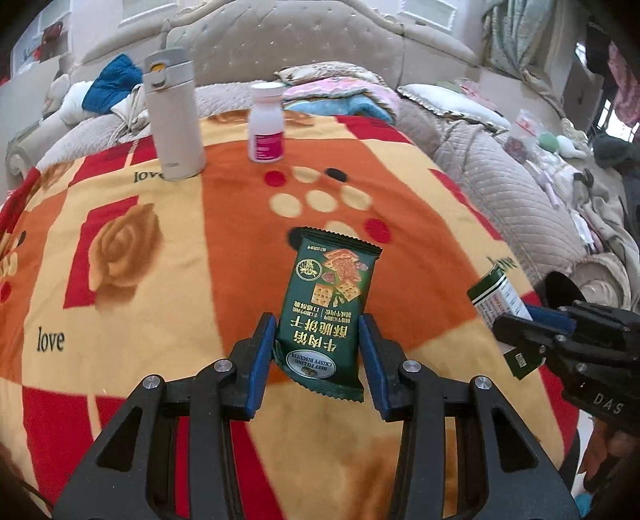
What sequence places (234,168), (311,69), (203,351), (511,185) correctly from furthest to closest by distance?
1. (311,69)
2. (511,185)
3. (234,168)
4. (203,351)

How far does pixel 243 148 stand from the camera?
0.324 metres

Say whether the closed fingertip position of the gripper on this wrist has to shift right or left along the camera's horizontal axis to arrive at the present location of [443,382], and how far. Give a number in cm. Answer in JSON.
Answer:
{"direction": "right", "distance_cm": 4.5}

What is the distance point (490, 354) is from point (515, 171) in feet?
3.119

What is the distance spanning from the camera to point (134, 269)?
184 mm

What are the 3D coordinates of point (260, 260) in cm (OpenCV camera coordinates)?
(-4.8, -0.1, 20.8)

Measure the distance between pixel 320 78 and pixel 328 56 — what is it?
460 mm

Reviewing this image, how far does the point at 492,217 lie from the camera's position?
2.540ft

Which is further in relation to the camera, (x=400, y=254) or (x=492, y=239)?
(x=492, y=239)

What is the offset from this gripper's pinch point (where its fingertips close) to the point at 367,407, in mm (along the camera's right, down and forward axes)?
(35, 63, 12)

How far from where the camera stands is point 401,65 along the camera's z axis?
3.824 ft

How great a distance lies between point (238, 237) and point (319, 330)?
5.55 inches

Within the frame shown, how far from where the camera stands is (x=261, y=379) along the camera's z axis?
8.1 centimetres

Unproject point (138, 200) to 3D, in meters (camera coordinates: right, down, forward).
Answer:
(-0.221, -0.076, 0.242)

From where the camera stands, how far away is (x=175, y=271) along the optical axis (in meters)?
0.190

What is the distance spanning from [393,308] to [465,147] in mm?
1082

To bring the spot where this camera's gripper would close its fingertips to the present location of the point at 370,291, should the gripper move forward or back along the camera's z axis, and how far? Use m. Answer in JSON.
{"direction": "forward", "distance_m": 0.069}

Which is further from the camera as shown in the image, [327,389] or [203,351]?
[203,351]

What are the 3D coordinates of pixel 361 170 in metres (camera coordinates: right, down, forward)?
(0.059, -0.122, 0.311)

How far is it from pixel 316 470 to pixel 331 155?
357 mm

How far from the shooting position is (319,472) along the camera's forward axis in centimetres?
11.1

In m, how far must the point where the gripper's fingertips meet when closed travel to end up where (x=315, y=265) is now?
0.033

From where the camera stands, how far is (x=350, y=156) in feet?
1.103

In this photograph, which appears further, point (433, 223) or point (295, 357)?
point (433, 223)

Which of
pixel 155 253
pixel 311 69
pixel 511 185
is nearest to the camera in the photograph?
pixel 155 253

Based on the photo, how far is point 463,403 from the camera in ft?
0.200

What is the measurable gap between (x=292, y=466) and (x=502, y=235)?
0.967 metres
